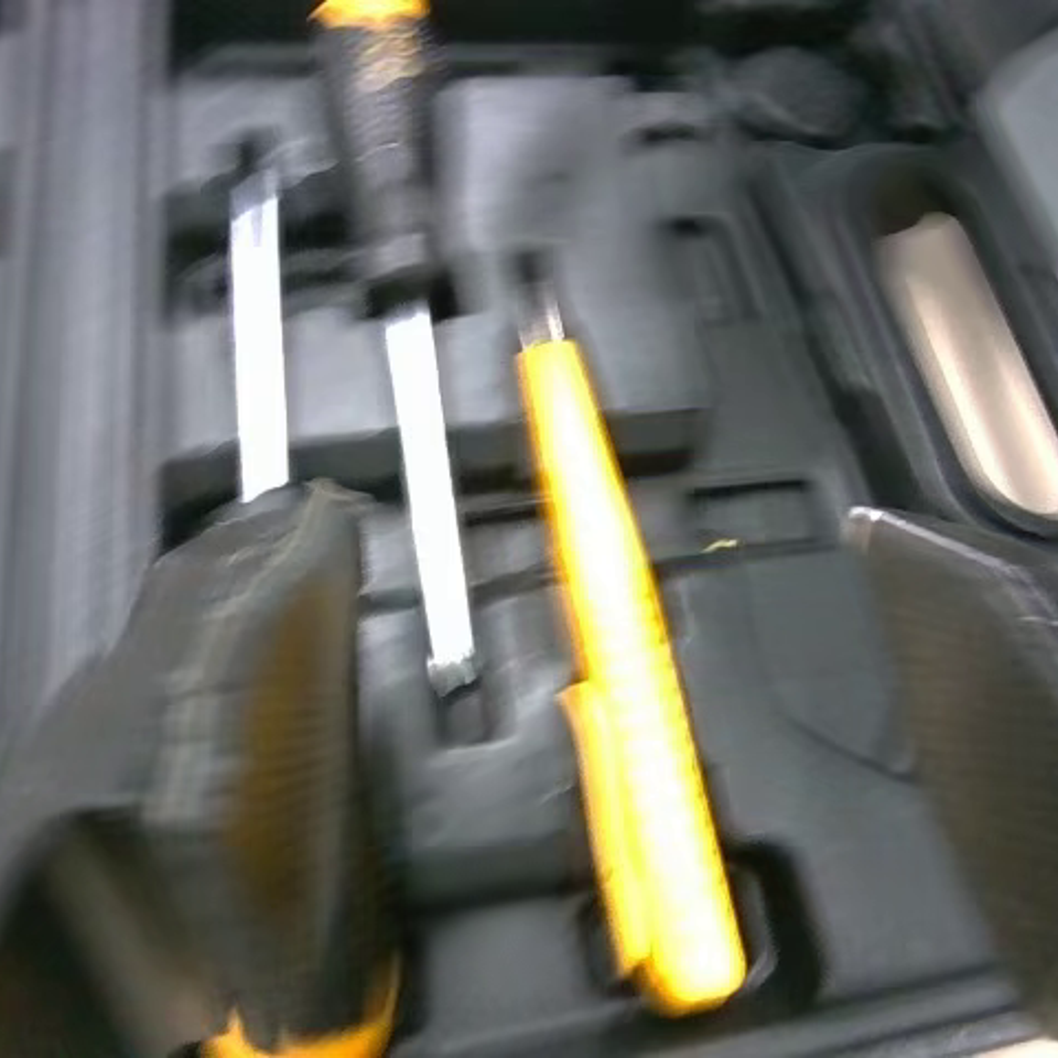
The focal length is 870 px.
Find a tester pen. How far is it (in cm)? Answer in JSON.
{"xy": [622, 752], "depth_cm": 12.1}
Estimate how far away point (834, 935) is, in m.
0.114
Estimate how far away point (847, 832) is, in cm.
12.0
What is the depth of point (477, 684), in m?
0.127
